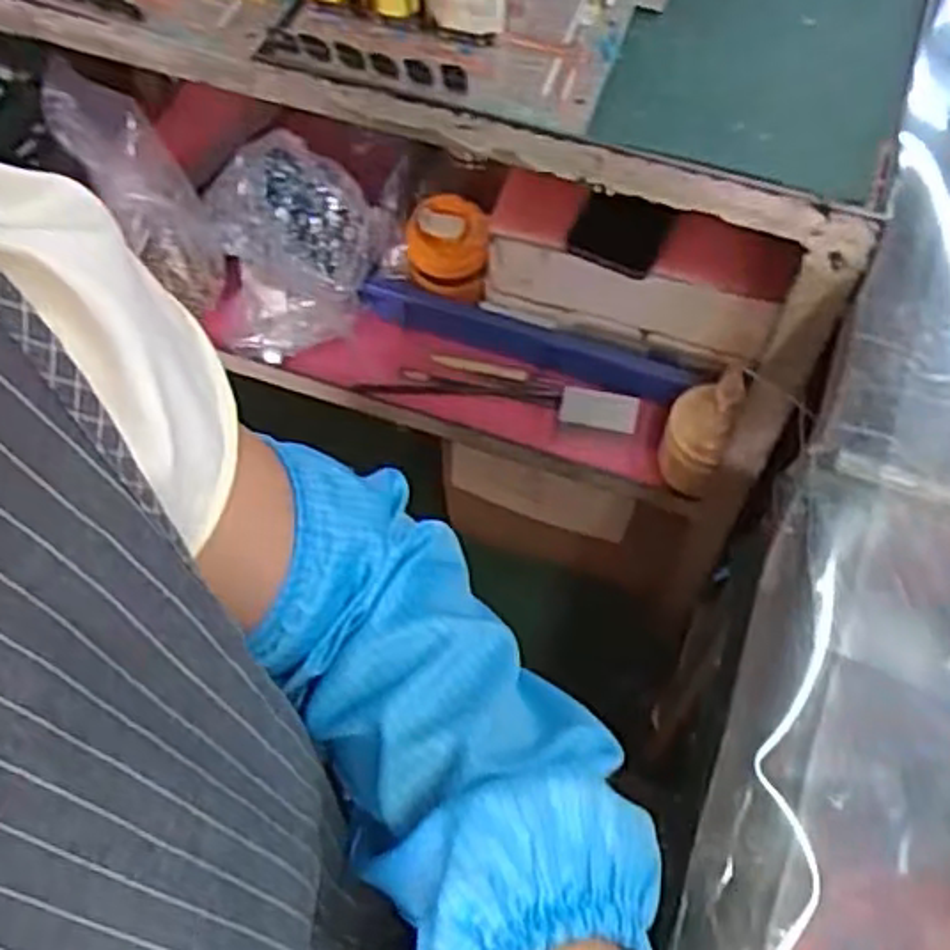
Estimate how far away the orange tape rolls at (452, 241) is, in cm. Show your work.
Edge pixels: (450, 193), (450, 299)
Physical size ≈ 10.3 cm
Apparent size = 299 − 193 = 106 px
Focal length ≈ 1010 px
Distance = focal length × physical size / apparent size = 1010 × 10.3 / 106 = 98.1 cm
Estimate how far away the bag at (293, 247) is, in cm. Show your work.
Edge pixels: (278, 129), (278, 364)
Physical size ≈ 23.2 cm
Apparent size = 364 − 129 = 235 px
Distance = focal length × physical size / apparent size = 1010 × 23.2 / 235 = 99.7 cm
